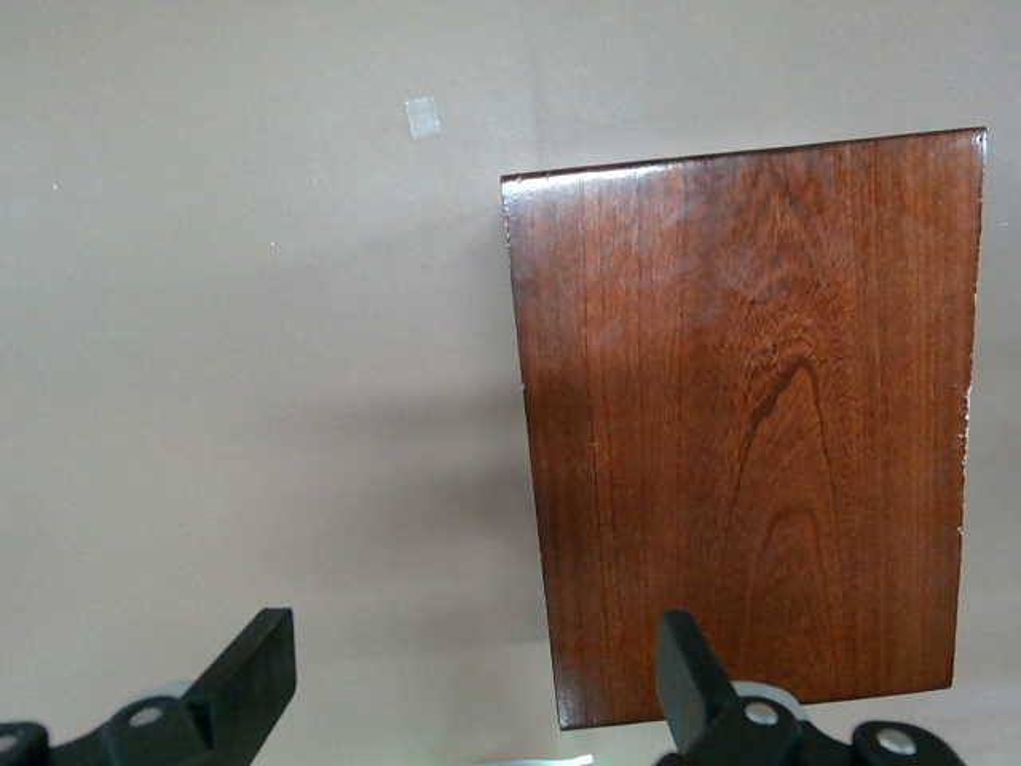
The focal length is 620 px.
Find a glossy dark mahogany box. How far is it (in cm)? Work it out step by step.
Pixel: (745, 319)
Edges: (532, 452), (965, 408)
Size in pixels = sqrt((965 - 532)**2 + (452 - 408)**2) = 435 px
Real size ~ 25.1 cm
Depth = focal length * real size / size in pixels = 620 * 25.1 / 435 = 35.8 cm
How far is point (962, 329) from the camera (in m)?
0.343
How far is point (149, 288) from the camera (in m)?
0.536
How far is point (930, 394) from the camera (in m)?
0.351
